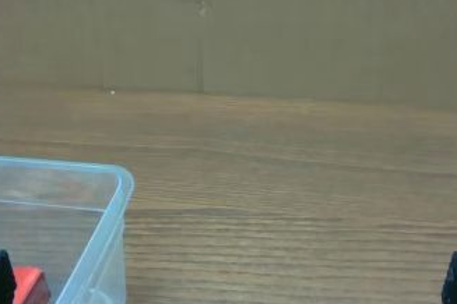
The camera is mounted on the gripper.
Robot, how far forward along the approach axis is the container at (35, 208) from your fingertips? Roughly 18.2 cm.
How far should you strafe to line up with the container? Best guess: 12.9 cm left.
